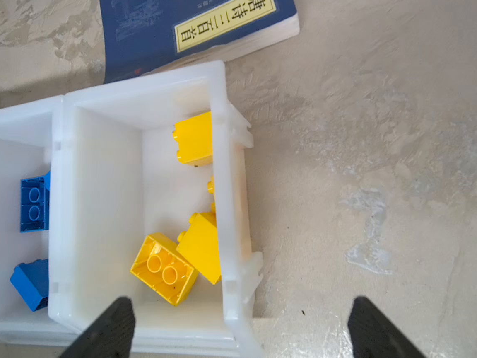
Is the book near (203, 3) or the yellow lego near (198, 246) located farther from the gripper's fingertips?
Answer: book
In this photo, which way must the blue lego near (29, 277) travel vertically to reach the book: up or down?
Answer: up
In the camera image, which side of the gripper is the blue lego near (29, 277) on: left or right?
Answer: left
